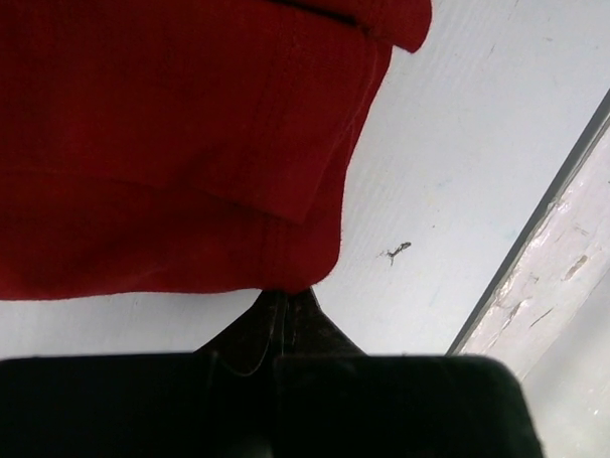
From the lens, the spot at (438, 210) is about 17 cm away.
By my estimate, the spot at (470, 316) is 22 cm from the camera.
Of the two, the spot at (440, 292) and the spot at (265, 86), the farther is the spot at (440, 292).
The spot at (465, 39) sits 14 cm from the camera.
